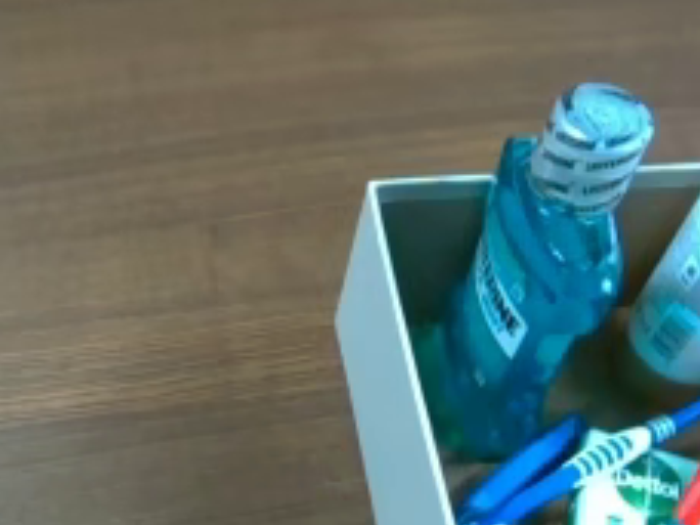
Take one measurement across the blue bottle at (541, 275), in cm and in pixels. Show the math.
Real span ≈ 5.5 cm
Edge pixels: (479, 246), (613, 309)
Span in the image = √((613 - 479)² + (309 - 246)²) = 148 px
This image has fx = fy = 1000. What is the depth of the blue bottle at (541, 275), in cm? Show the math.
Depth = focal length × real span / span in the image = 1000 × 5.5 / 148 = 37.2 cm
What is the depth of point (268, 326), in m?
0.471
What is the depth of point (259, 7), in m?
0.608
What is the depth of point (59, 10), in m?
0.601
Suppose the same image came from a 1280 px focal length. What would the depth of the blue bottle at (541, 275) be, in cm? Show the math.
Depth = focal length × real span / span in the image = 1280 × 5.5 / 148 = 47.6 cm
